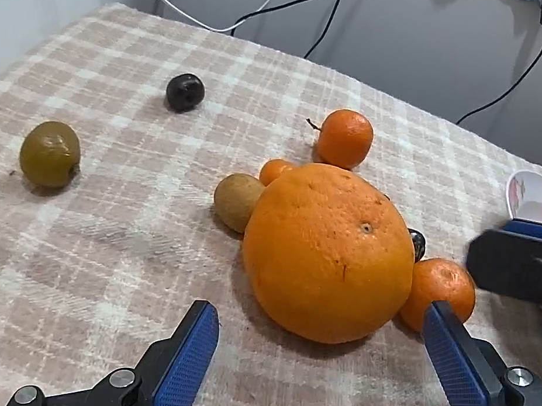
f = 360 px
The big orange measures 2.7in across.
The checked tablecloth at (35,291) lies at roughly 4.2in from the camera.
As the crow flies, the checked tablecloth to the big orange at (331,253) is 4.7in.
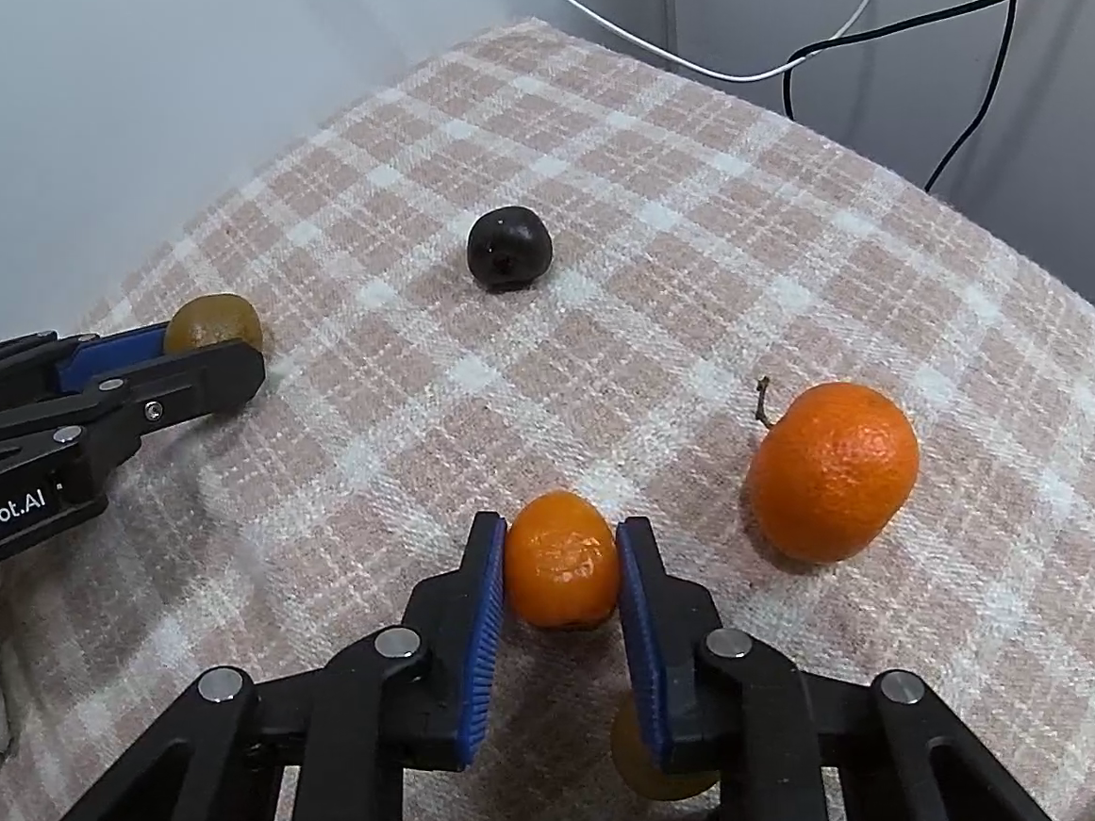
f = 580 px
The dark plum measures 1.0in across.
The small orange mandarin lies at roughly 4.2in from the camera.
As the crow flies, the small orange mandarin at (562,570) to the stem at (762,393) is 2.7in.
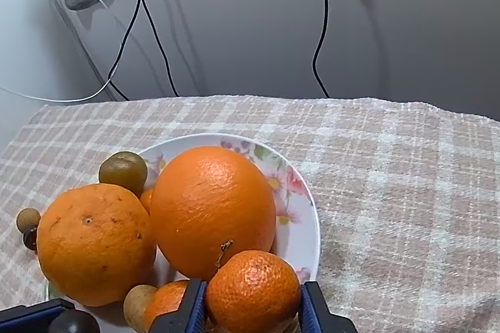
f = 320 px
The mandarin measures 1.3in across.
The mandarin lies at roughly 4.0in from the camera.
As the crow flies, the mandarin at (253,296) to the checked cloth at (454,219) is 5.6in.
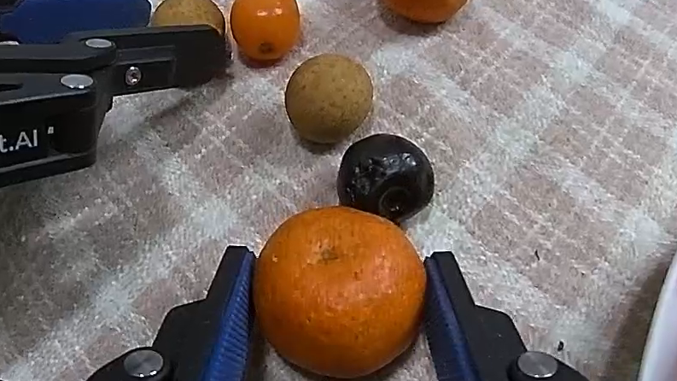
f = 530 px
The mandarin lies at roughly 4.0in from the camera.
